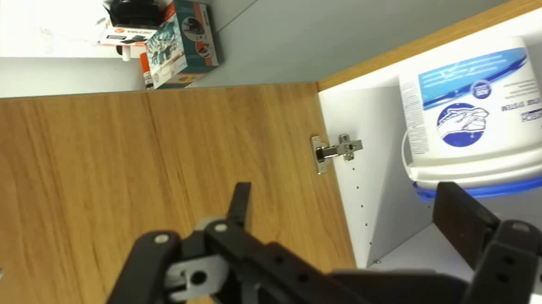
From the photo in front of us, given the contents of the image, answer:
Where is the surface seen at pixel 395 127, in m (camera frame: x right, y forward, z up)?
(0.230, 0.627, 0.045)

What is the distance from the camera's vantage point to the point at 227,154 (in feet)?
1.33

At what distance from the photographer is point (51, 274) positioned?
0.28 metres

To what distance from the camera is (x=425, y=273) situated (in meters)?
0.10

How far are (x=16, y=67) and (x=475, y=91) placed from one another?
1624mm

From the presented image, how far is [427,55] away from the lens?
16.24 inches

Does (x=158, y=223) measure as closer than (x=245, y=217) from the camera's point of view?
No

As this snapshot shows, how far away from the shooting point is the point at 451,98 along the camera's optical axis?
420mm

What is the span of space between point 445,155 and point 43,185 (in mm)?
442

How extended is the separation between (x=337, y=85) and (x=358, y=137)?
0.11 meters

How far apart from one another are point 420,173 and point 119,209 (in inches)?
14.97

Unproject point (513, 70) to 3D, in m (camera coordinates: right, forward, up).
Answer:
(0.288, 0.398, 0.096)

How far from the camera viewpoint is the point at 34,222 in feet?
0.93

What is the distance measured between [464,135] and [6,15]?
1.33 meters

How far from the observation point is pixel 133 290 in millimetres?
87

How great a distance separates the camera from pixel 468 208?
13.2cm

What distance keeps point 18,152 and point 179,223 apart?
0.15 metres

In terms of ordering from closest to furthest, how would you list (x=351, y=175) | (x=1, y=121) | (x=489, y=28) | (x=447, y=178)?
(x=1, y=121) < (x=489, y=28) < (x=447, y=178) < (x=351, y=175)

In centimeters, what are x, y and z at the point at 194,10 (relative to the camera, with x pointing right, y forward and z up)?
(-27.0, 119.7, 49.9)

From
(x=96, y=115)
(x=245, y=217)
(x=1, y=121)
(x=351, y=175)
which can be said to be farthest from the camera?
(x=351, y=175)

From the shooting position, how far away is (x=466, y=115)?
16.24 inches

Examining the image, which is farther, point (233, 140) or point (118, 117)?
point (233, 140)

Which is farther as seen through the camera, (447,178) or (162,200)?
(447,178)
